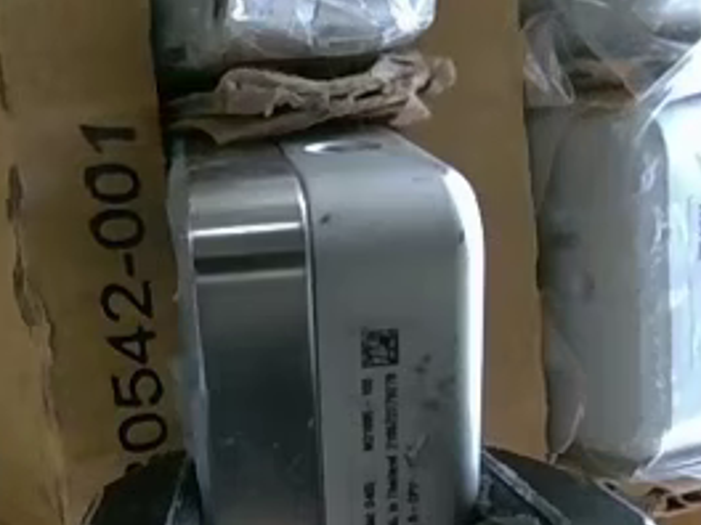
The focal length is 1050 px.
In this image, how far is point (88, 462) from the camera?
10.3 centimetres

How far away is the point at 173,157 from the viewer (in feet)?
0.34

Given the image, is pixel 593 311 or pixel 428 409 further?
pixel 593 311

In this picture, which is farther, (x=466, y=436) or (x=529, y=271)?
(x=529, y=271)

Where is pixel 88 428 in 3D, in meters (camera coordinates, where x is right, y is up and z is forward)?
(-0.026, -0.017, 0.103)

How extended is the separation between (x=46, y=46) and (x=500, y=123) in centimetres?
5.3

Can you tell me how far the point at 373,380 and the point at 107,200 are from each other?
0.117 feet

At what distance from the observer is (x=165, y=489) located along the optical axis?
8.4cm

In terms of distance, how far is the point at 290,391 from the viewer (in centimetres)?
8.4

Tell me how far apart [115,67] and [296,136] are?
0.75 inches

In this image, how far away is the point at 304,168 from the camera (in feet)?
0.29

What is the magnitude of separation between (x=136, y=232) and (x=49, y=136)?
1.3cm

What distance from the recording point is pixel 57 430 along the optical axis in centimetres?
10.2

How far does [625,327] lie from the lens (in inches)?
4.92

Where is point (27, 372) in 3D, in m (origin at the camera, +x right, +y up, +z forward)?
(-0.034, -0.011, 0.106)

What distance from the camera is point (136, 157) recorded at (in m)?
0.10

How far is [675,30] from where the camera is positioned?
0.12 m

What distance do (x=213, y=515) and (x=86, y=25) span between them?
5.0cm

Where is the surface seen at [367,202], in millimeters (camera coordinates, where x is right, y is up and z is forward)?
(1, 5, 85)

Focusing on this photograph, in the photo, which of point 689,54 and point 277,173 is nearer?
point 277,173
